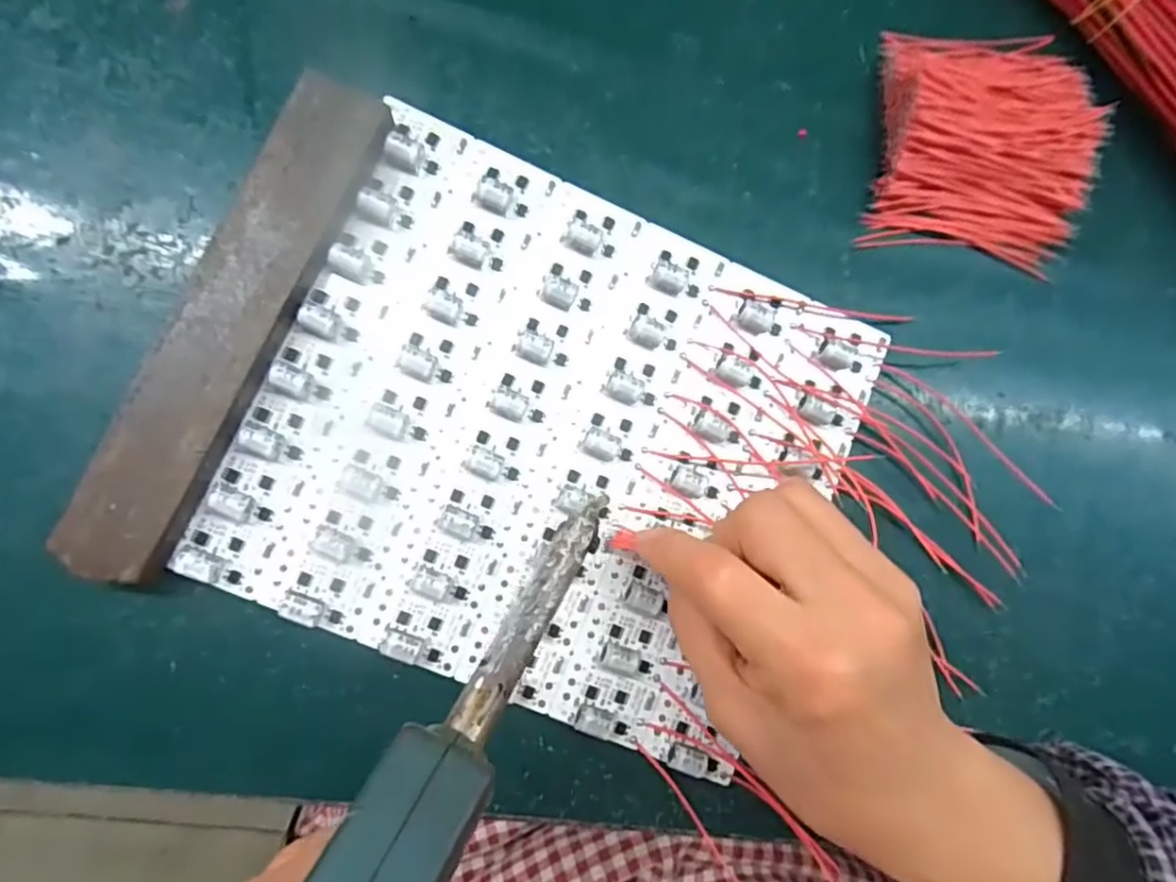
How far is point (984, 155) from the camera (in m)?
0.292
